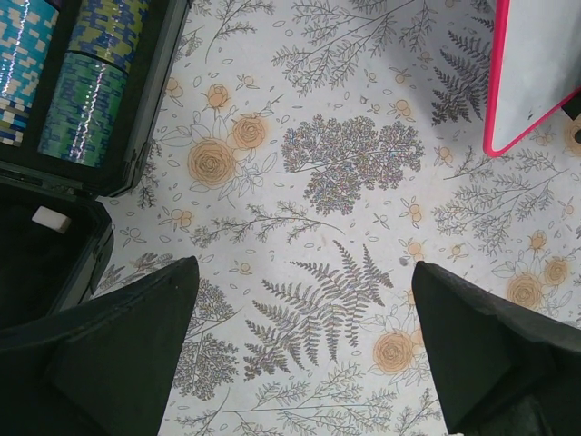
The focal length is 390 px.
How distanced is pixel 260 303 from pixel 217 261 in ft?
0.172

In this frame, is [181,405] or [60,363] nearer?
[60,363]

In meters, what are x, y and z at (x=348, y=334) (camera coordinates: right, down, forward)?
(0.053, 0.106, 0.352)

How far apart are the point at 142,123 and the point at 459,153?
0.277 meters

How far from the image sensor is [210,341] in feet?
1.102

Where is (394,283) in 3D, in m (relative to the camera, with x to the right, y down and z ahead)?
(0.097, 0.061, 0.357)

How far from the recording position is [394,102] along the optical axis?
1.157ft

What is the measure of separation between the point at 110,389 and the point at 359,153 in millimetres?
296

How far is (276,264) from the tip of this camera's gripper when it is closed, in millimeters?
194

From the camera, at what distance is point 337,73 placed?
0.345 m

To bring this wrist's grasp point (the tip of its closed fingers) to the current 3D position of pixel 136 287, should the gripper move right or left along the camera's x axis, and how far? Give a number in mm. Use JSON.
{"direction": "left", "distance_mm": 47}

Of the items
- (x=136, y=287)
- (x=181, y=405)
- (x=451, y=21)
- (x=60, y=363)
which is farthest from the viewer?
(x=451, y=21)

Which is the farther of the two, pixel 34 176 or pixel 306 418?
pixel 306 418

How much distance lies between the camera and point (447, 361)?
0.112 m

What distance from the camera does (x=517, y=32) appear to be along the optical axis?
0.788 ft

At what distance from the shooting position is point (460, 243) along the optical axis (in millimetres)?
366

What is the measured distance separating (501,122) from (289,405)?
0.298m

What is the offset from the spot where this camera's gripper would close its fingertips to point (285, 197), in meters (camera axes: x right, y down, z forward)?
(-0.009, -0.038, 0.192)

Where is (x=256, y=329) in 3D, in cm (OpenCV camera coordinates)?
(-2.9, 9.7, 34.1)

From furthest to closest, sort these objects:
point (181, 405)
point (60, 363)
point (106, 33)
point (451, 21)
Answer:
point (451, 21) → point (181, 405) → point (106, 33) → point (60, 363)

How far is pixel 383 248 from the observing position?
355 millimetres

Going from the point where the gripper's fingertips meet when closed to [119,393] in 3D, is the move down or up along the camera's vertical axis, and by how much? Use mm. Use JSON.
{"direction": "down", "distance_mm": 21}

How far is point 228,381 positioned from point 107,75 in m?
0.256

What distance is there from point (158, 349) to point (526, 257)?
1.238 ft

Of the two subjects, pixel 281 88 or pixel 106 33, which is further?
pixel 281 88

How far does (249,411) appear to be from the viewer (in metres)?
0.342

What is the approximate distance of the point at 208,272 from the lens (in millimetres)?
334
